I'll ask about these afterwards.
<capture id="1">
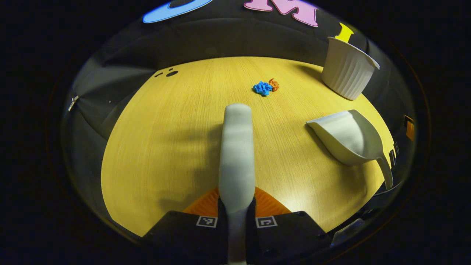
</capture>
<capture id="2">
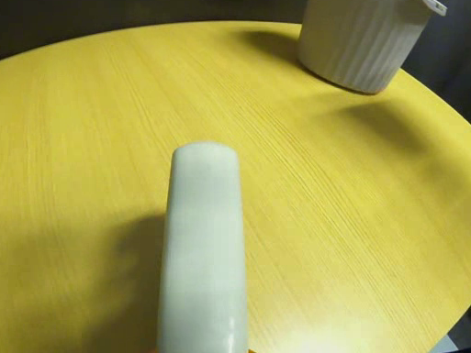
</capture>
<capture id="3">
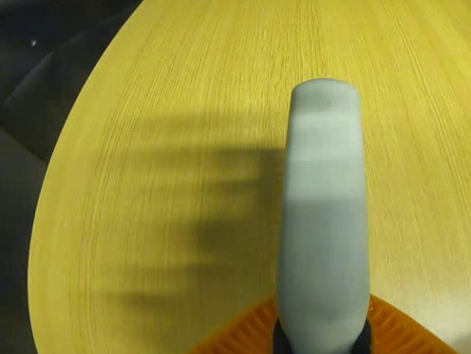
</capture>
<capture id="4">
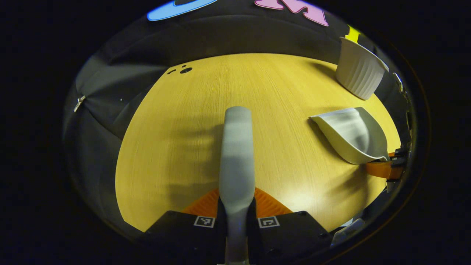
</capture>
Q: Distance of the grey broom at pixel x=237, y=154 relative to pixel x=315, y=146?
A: Estimated: 14.6 centimeters.
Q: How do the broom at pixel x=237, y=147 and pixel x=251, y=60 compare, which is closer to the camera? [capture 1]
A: I'd say the broom at pixel x=237, y=147.
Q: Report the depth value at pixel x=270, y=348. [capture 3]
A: It's about 9.6 centimeters away.
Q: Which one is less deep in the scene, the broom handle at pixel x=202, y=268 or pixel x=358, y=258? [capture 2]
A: Pretty sure it's the broom handle at pixel x=202, y=268.
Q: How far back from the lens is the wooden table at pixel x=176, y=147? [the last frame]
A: Approximately 19.2 centimeters.
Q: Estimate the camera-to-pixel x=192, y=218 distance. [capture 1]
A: Somewhere near 6.2 centimeters.
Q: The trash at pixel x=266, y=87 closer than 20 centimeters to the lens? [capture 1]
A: No
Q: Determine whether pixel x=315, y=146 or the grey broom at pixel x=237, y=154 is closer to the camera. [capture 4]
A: The grey broom at pixel x=237, y=154 is closest.
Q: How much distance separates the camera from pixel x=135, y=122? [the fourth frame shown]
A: About 24.2 centimeters.
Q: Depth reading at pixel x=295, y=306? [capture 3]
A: Looks like 10.2 centimeters.
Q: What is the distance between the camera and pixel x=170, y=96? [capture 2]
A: That's 32.9 centimeters.
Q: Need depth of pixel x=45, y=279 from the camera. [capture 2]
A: Roughly 16.7 centimeters.
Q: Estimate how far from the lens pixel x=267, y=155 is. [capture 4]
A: 17.1 centimeters or so.
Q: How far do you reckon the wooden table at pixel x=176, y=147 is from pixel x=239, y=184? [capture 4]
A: Somewhere around 14.5 centimeters.
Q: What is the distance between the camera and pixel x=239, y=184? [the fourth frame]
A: Around 10.1 centimeters.
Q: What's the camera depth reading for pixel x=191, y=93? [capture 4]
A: Roughly 27.4 centimeters from the viewpoint.
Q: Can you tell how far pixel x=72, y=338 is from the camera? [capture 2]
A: Somewhere near 14.4 centimeters.
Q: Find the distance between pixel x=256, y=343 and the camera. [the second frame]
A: Roughly 16.4 centimeters from the viewpoint.
